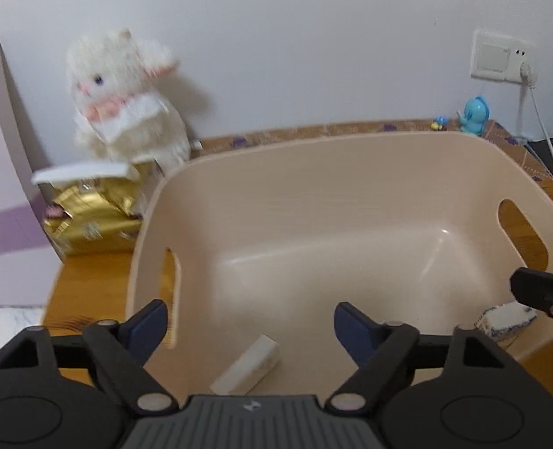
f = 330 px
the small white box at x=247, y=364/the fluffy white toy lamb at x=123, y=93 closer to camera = the small white box
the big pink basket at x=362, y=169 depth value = 11.5 inches
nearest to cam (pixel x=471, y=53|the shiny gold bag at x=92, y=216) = the shiny gold bag at x=92, y=216
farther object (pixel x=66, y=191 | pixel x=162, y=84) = pixel x=162, y=84
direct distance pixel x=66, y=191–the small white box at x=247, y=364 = 11.5 inches
